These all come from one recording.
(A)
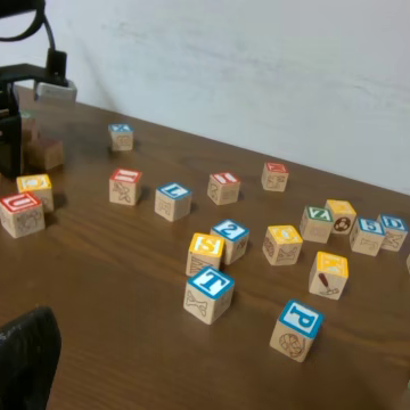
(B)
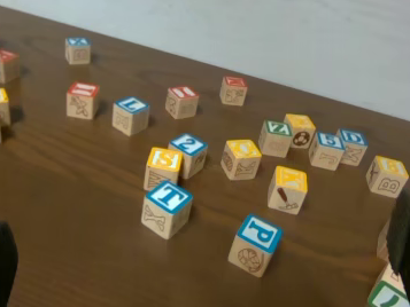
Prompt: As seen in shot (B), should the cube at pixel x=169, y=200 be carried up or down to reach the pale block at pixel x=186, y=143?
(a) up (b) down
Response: (a)

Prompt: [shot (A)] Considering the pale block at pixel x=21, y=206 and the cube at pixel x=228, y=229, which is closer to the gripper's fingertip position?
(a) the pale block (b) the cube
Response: (b)

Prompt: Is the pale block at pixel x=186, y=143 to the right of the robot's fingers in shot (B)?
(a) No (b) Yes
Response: (a)

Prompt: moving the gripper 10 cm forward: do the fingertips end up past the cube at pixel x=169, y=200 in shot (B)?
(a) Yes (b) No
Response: (b)

